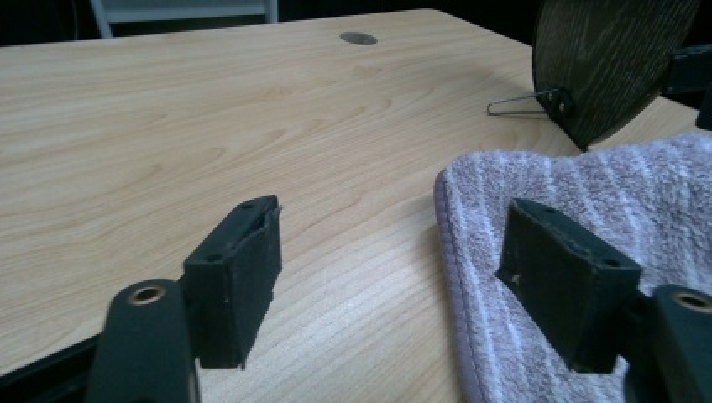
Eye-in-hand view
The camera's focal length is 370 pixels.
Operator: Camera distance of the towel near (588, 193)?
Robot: 16.6 centimeters
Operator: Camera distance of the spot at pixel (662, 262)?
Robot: 15.1 centimeters
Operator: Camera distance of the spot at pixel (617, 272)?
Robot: 6.0 centimeters
